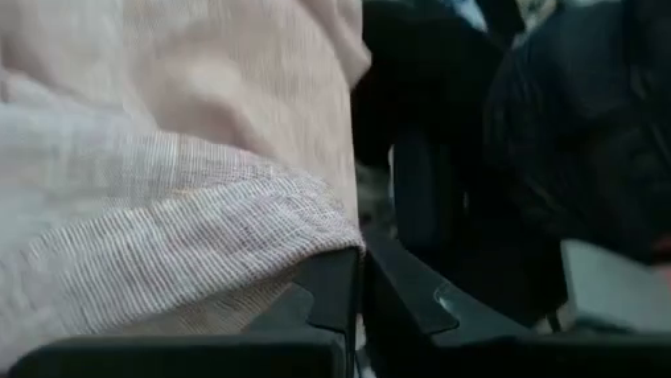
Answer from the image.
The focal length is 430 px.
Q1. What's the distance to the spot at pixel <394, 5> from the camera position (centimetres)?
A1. ~78.4cm.

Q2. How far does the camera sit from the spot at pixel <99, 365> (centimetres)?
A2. ~3.5cm.

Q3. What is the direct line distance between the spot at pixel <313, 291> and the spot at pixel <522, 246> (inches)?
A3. ~30.2in.

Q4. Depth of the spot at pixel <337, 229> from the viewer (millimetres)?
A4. ~97mm.

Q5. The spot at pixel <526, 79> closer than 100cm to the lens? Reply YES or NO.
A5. YES.

